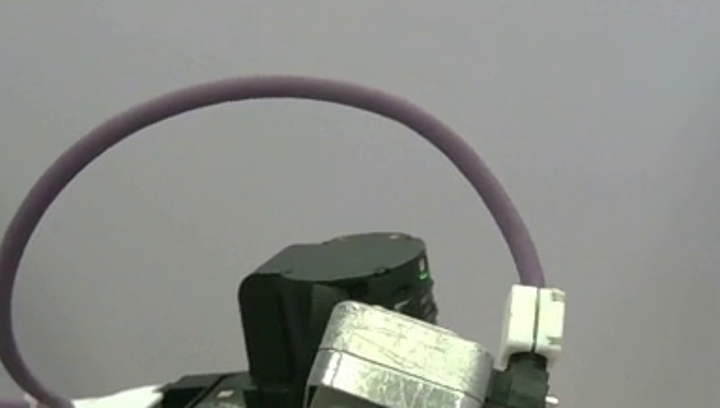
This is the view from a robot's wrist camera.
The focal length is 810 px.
Q: For the log: distance between the point at (x=12, y=55) and the point at (x=144, y=154)? Report lengths in mm. Roughly is fine.
A: 123
Q: Estimate the extra distance from the camera to the point at (x=131, y=360) compared with the point at (x=345, y=349). Report lengths in mm. Roughly is fine.
A: 511
Q: Kindly provide the distance between the point at (x=167, y=294) and the point at (x=176, y=300). Report lengths in mm. Roughly is fine.
A: 9
Q: How far off is the point at (x=582, y=87) from whoever took this picture? Report lengths in mm. Roughly is fine.
A: 681
Q: distance from camera to the point at (x=167, y=294)? Report lengths in mm. Roughly is fine.
A: 704
Q: Determine whether the point at (x=144, y=154) is positioned at a distance of less than 1000 mm from the camera.
A: yes
Q: Straight-line distance, the point at (x=345, y=349) to the point at (x=131, y=360)? Report lengths in mm. Roughly is fine.
A: 558
